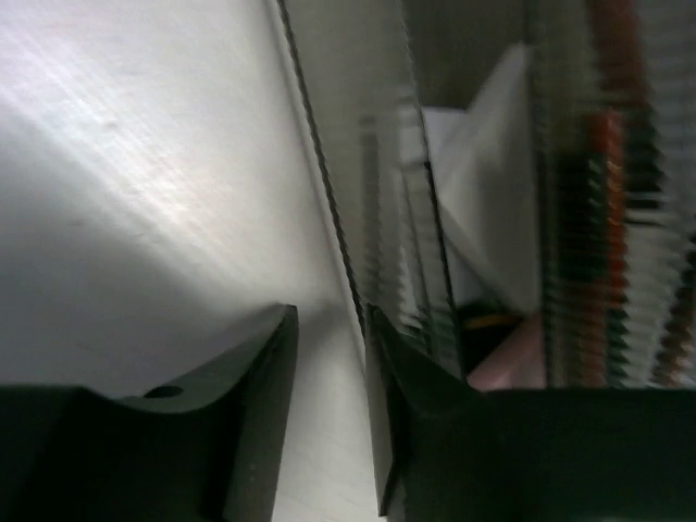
more distant: the point at (541,331) or the point at (4,134):
The point at (541,331)
range the point at (56,177) to the point at (4,134):
1.3 cm
estimated 3D distance, the point at (26,378) to the point at (541,331):
15.3 cm
spatial distance the point at (113,90) to the point at (204,108):
2.4 cm
